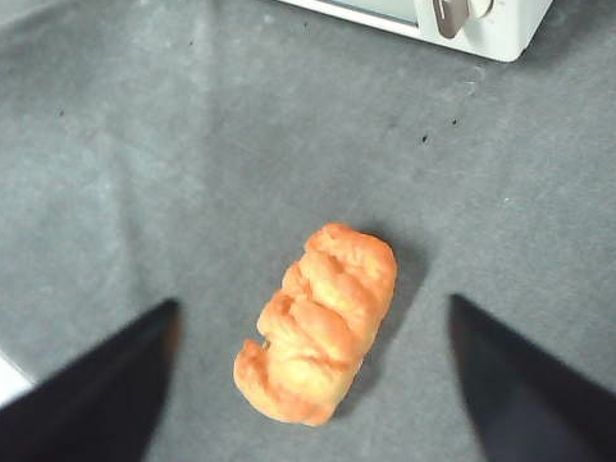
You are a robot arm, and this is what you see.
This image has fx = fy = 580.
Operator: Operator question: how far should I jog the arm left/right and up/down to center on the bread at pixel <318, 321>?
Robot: Right by 0.1 in; down by 4.1 in.
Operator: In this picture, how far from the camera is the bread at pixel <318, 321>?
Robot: About 11.6 in.
